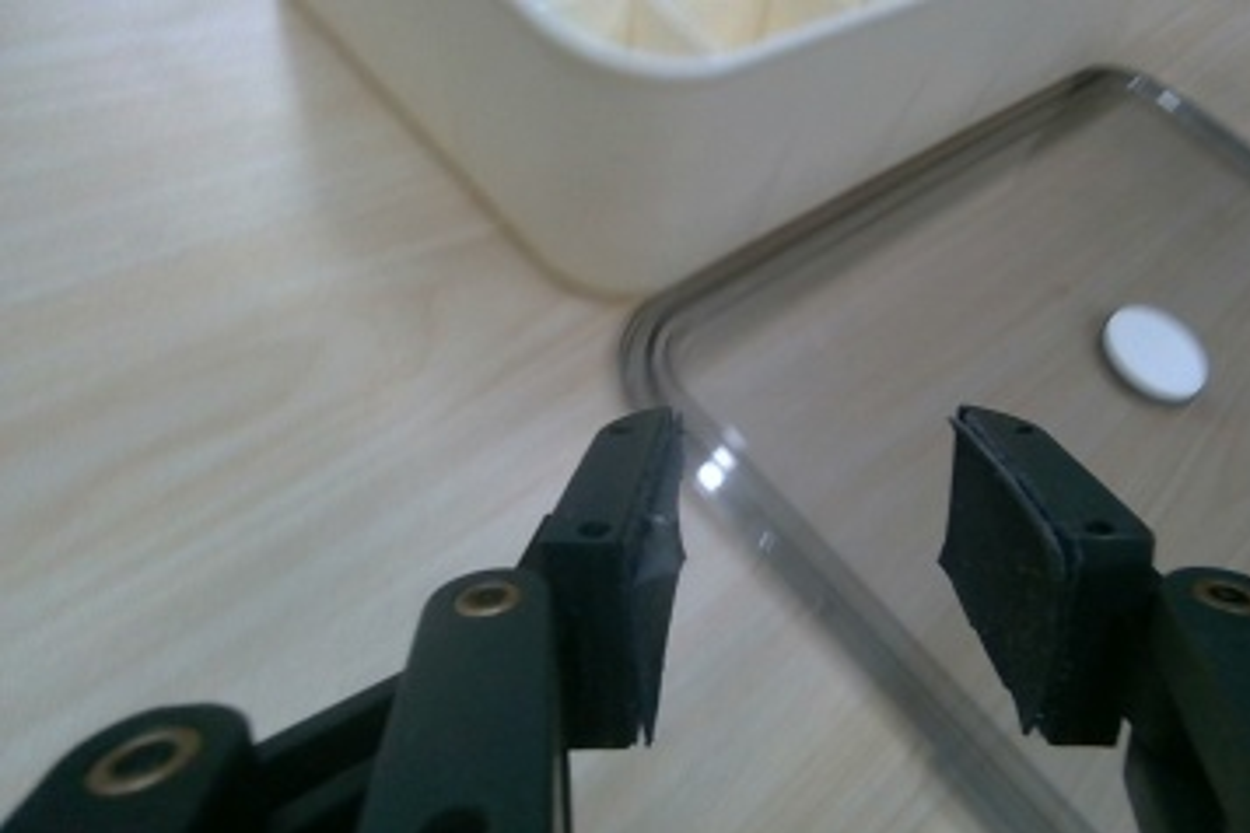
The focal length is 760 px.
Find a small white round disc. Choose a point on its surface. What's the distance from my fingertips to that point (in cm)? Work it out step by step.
Where the fingertips would meet: at (811, 463), depth ≈ 11.2 cm
Small white round disc: at (1153, 355), depth ≈ 24.1 cm
Ahead = object depth − fingertip depth = 24.1 − 11.2 = 12.9 cm
Right of the fingertips ≈ 12.2 cm
Down from the fingertips ≈ -2.7 cm
Distance = √(ahead² + right² + down²) = √(12.9² + 12.2² + (-2.7)²) = 18.0 cm
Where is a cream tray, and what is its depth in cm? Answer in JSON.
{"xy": [737, 159], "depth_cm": 17.8}
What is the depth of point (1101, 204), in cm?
29.0
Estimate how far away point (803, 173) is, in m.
0.213
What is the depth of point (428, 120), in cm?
20.9
